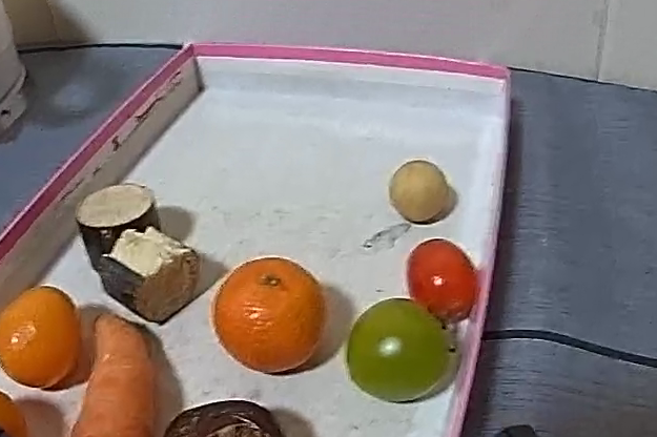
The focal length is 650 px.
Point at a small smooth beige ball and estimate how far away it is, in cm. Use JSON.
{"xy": [419, 189], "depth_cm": 26.0}
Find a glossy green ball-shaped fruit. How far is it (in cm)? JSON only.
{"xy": [398, 352], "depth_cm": 19.2}
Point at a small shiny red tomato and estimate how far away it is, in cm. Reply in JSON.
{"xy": [443, 278], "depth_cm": 21.9}
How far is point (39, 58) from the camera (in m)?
0.47
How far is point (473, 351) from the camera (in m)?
0.18
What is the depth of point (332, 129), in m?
0.33
